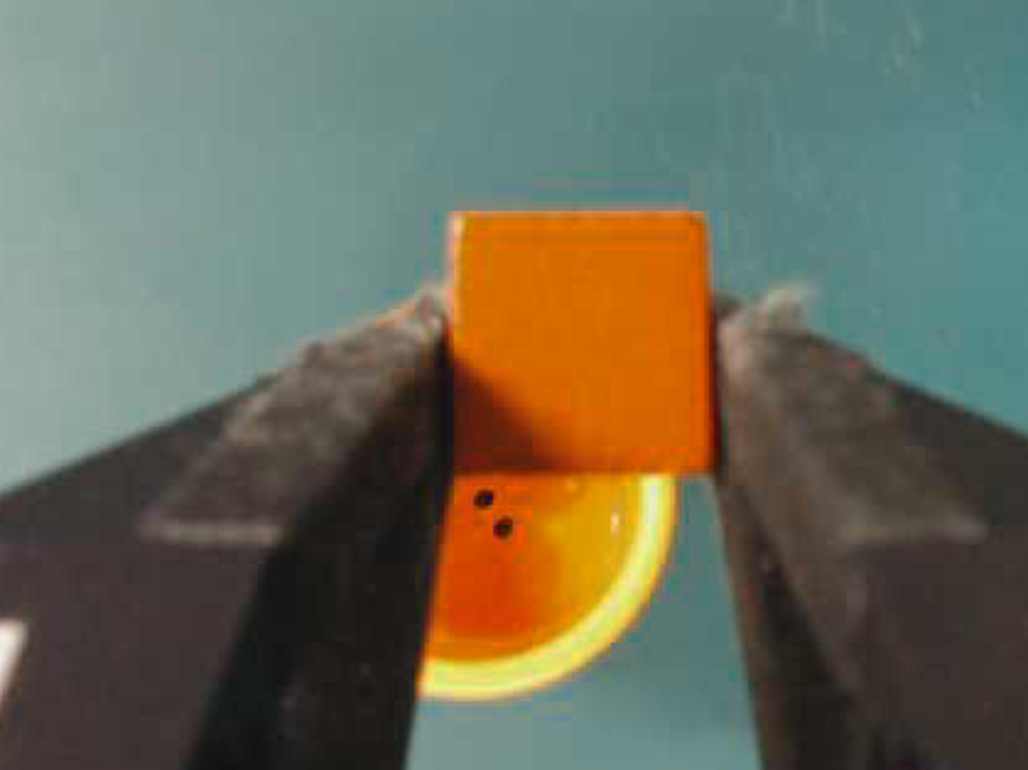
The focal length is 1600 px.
Could you tell me the width of the block at (580, 310)? Round it.
Answer: 0.02 metres
What distance is the block at (580, 310) from the camera at? Round it.
Answer: 0.14 metres
